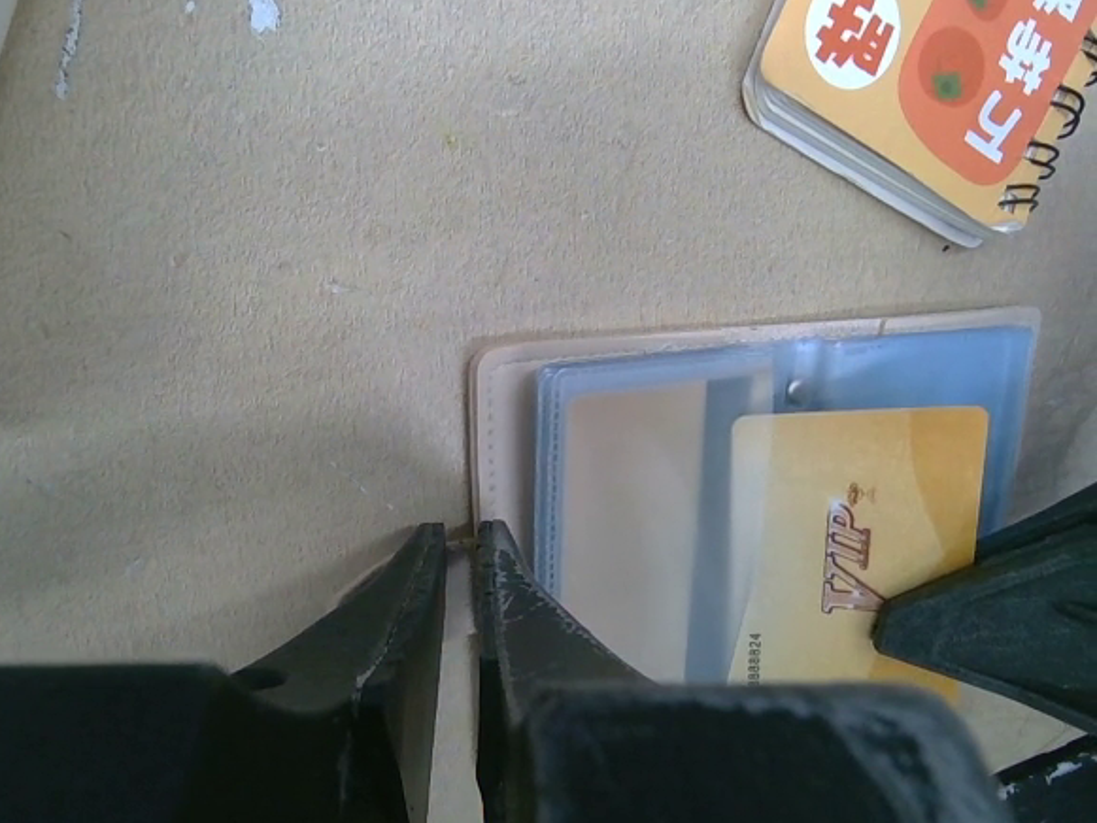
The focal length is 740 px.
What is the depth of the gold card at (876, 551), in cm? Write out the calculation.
Physical size: about 5.5 cm
Endpoints: (732, 548), (972, 553)
Size in the image = sqrt((972 - 732)^2 + (553 - 548)^2) = 240 px
Distance = focal length * physical size / size in the image = 740 * 5.5 / 240 = 17.0 cm
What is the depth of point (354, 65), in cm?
12.5
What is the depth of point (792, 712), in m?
0.03
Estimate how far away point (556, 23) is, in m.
0.14
